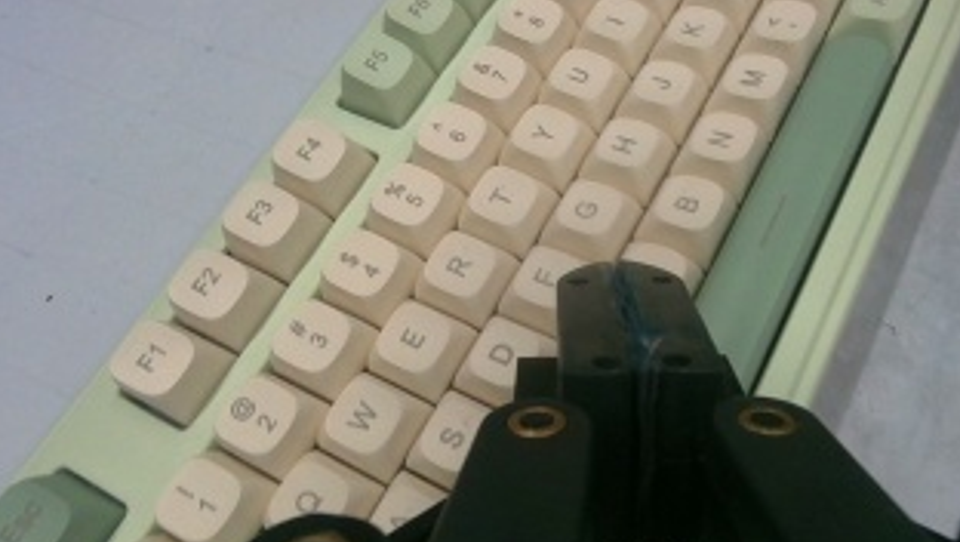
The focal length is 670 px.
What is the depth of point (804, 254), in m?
0.140
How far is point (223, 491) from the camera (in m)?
0.127
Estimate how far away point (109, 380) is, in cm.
14.5
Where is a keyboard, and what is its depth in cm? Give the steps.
Location: (530, 137)
Endpoints: (57, 426), (958, 60)
Size in the image = √((958 − 57)² + (426 − 60)²) = 973 px
Actual size ≈ 22.2 cm
Depth = focal length × actual size ÷ size in the image = 670 × 22.2 ÷ 973 = 15.3 cm
